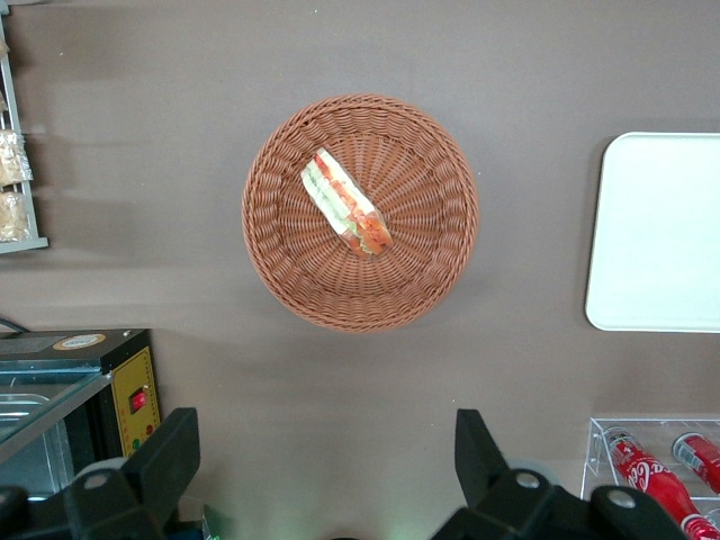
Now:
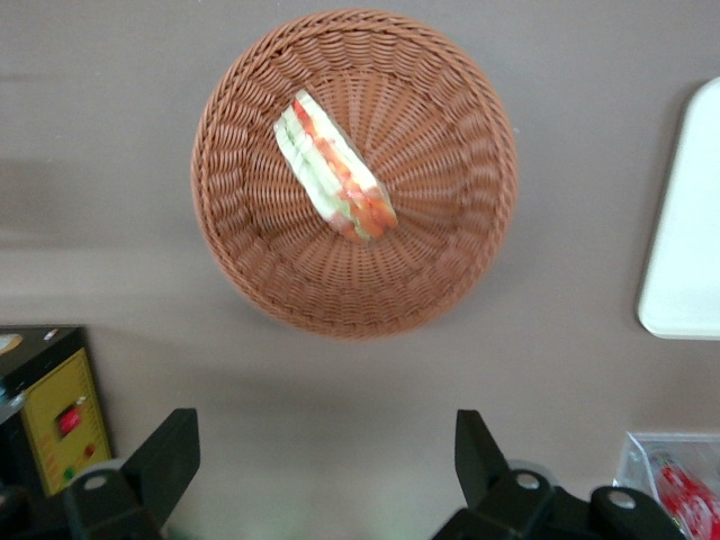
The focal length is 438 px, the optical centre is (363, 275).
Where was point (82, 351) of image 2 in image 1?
[147, 349]
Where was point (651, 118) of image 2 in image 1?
[580, 163]
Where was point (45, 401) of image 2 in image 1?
[124, 381]
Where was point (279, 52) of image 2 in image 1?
[306, 123]
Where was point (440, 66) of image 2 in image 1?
[419, 130]
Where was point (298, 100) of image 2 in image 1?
[319, 155]
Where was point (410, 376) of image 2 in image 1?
[406, 368]
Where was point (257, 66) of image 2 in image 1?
[290, 133]
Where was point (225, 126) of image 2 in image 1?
[266, 174]
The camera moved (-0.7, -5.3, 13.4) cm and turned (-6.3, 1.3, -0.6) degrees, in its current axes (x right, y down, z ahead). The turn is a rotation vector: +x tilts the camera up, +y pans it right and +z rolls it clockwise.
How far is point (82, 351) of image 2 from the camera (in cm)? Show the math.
Match in image 1: (147, 349)
Lens distortion: small
Without the rotation = (147, 349) rotated by (6.3, -1.3, 0.6) degrees = (137, 298)
Shift in x = 137 − 82 = 55 px
Pixels from centre = 137 − 363 = -226 px
Depth = (focal length × move right − pixels from centre × move ahead) / shift = (438 × (-0.7) − (-226) × 13.4) / 55 = (-306.6 − (-3028.4)) / 55 = 2721.8 / 55 = 49.5 cm
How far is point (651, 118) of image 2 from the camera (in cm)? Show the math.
Match in image 1: (580, 163)
Lens distortion: small
Without the rotation = (580, 163) rotated by (6.3, -1.3, 0.6) degrees = (576, 114)
Shift in x = 576 − 651 = -75 px
Pixels from centre = 576 − 363 = 213 px
Depth = (focal length × move right − pixels from centre × move ahead) / shift = (438 × (-0.7) − 213 × 13.4) / (-75) = (-306.6 − 2854.2) / (-75) = -3160.8 / (-75) = 42.1 cm
